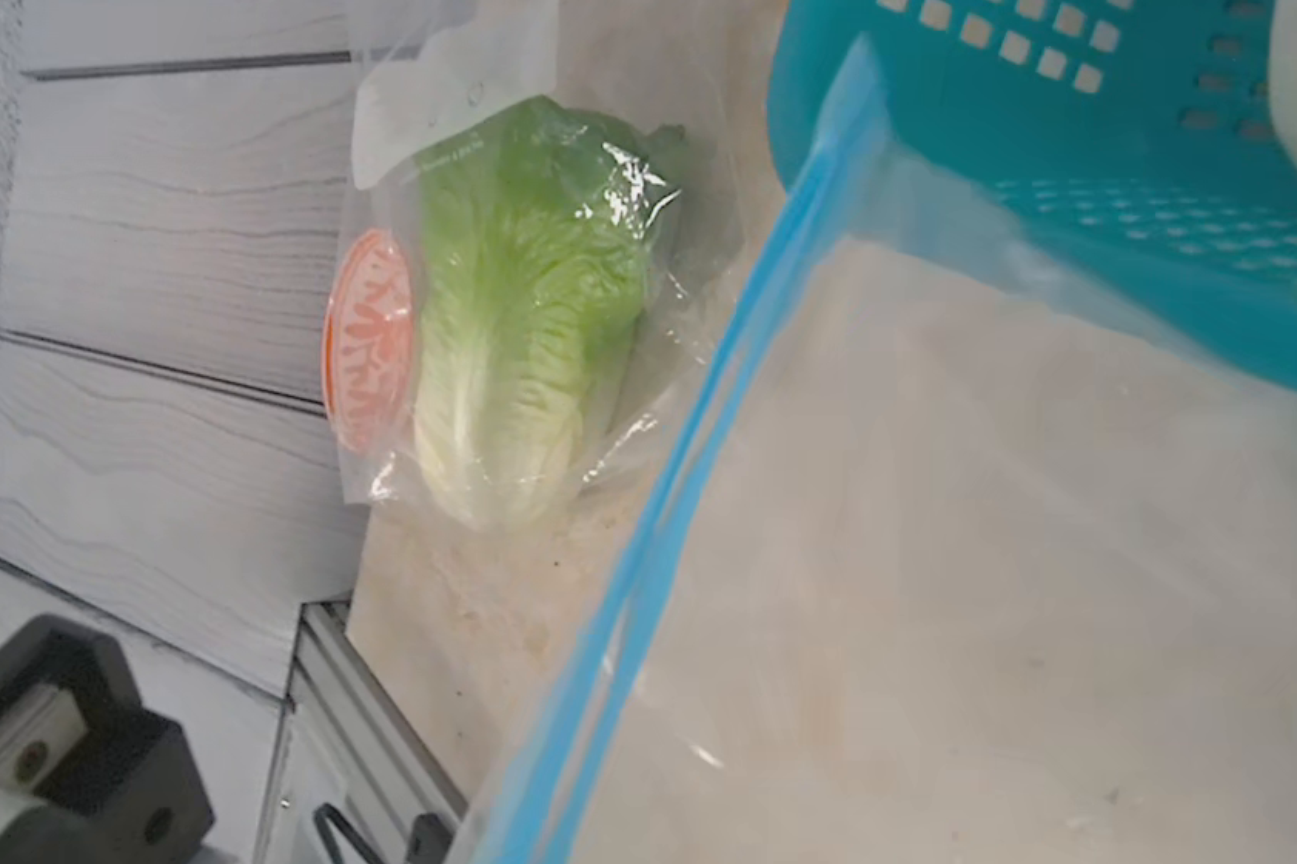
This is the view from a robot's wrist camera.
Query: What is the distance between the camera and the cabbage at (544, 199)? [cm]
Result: 38.3cm
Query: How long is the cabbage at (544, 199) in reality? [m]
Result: 0.158m
